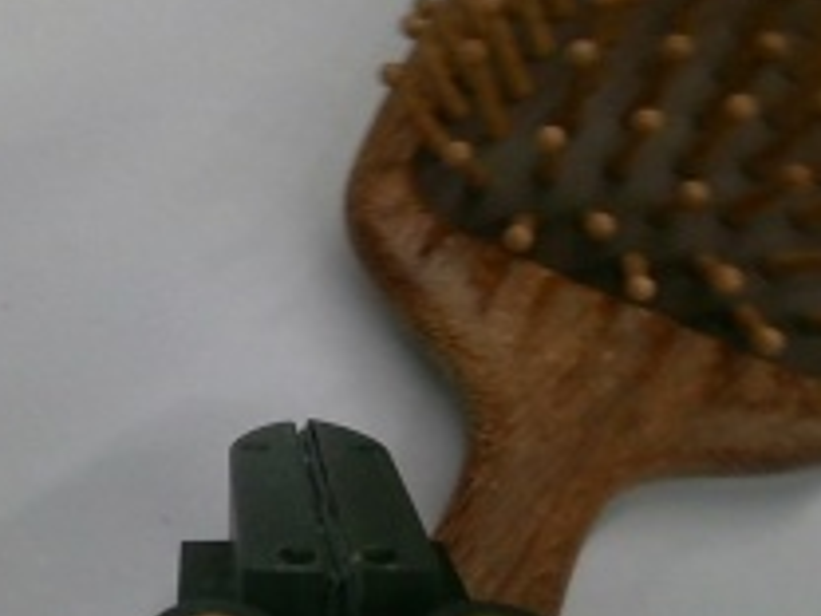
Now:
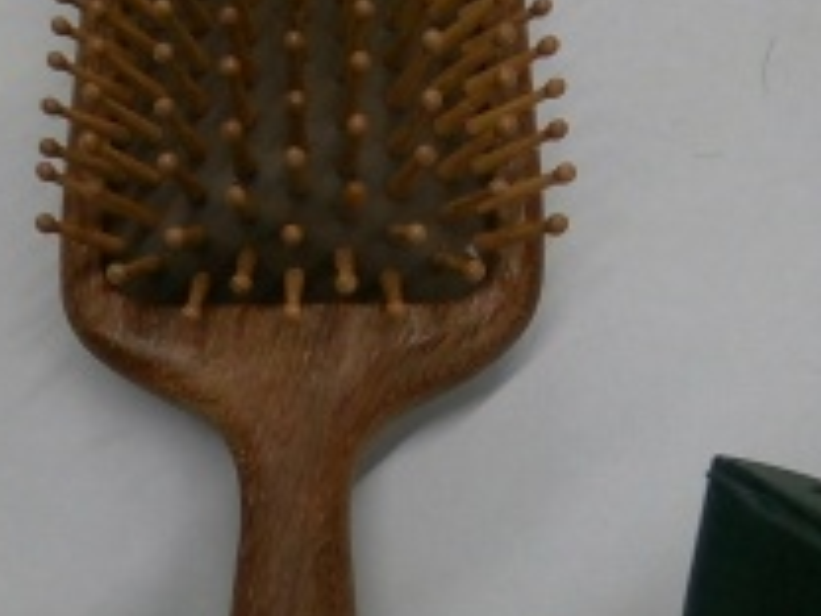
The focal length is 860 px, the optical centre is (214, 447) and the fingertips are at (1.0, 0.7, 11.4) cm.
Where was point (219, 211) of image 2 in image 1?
[593, 145]
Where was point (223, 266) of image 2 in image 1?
[558, 215]
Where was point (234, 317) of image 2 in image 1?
[539, 280]
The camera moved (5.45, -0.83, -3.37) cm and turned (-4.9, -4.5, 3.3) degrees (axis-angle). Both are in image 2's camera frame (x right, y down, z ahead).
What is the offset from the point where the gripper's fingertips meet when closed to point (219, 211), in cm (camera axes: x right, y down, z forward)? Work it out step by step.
In image 1: (593, 145)
Lens distortion: small
Corrected for the turn = (593, 145) rotated by (4.9, 4.5, -3.3) degrees = (671, 20)
Disparity in x = 671 - 219 = 452 px
Pixels from centre = 671 - 214 = 457 px
Depth = (focal length × move right - pixels from centre × move ahead) / disparity = (860 × 5.45 - 457 × (-3.37)) / 452 = (4687 - (-1540.09)) / 452 = 6227.09 / 452 = 13.8 cm
Right of the camera = (x - centre x) × depth / focal length = (219 - 214) × 13.8 / 860 = 0.1 cm
Down from the camera = (y - centre y) × depth / focal length = (211 - 447) × 13.8 / 860 = -3.8 cm
Offset = (right, down, depth) - fingertips = (0.1, -3.8, 13.8) - (1.0, 0.7, 11.4) = (-0.9, -4.5, 2.4) cm
Is that point where the fingertips would close? no
